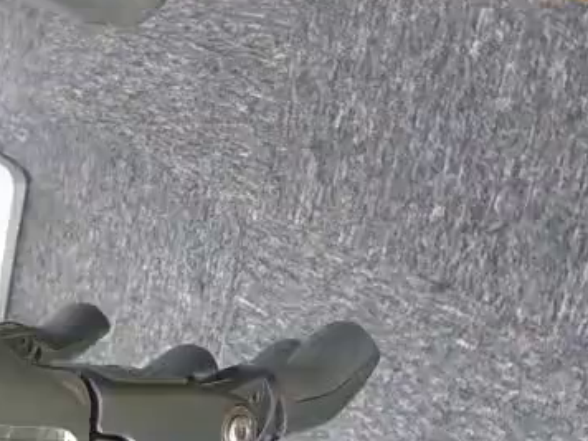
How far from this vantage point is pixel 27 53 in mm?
1350

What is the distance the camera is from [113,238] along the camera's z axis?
124.6 centimetres

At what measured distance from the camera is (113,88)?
3.950ft

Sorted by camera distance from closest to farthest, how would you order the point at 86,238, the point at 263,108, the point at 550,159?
1. the point at 550,159
2. the point at 263,108
3. the point at 86,238

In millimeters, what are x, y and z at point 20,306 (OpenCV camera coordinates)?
(-578, 184, 1457)

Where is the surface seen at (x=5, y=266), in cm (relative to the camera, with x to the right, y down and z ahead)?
(-59.5, 9.8, 141.4)

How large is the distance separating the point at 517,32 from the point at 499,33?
0.019 m

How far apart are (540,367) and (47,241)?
0.931 meters

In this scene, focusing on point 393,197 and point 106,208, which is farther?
point 106,208

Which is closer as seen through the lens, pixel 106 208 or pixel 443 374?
pixel 443 374

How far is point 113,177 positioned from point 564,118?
2.438 feet

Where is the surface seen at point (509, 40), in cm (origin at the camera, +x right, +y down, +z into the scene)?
(22.9, -19.6, 80.6)

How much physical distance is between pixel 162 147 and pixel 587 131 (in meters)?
0.629

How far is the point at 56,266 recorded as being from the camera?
4.459ft

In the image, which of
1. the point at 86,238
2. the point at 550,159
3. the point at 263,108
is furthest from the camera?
the point at 86,238

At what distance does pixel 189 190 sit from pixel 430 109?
41.9 centimetres

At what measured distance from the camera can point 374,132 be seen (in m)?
0.916

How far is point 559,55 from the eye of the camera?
779 mm

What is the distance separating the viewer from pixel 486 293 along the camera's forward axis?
86.0cm

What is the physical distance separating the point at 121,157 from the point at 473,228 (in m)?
0.623

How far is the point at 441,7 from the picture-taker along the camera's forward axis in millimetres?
845

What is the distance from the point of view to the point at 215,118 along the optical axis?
3.514ft

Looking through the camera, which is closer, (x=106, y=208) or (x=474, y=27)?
(x=474, y=27)
